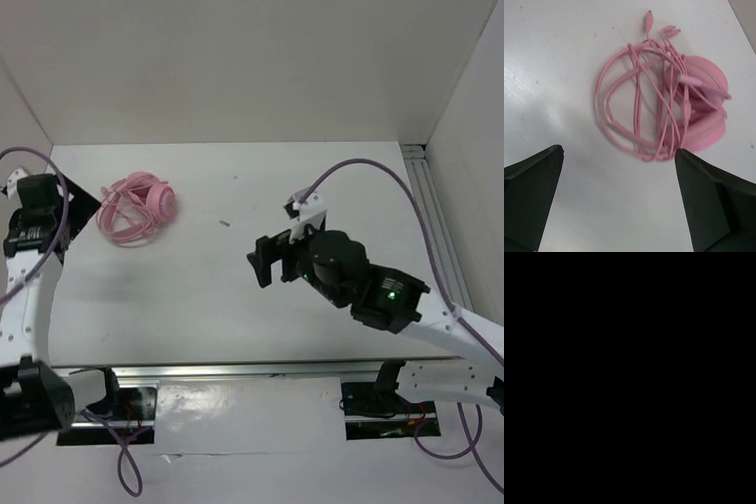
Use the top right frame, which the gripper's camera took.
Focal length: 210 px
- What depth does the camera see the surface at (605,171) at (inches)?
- about 13.6 inches
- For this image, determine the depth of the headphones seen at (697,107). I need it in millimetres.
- about 337 millimetres
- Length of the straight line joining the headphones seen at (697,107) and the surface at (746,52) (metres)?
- about 0.245 metres
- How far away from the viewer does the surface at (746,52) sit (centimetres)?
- about 46.9 centimetres
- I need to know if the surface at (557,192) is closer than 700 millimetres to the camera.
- yes
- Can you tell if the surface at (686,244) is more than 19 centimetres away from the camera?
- yes
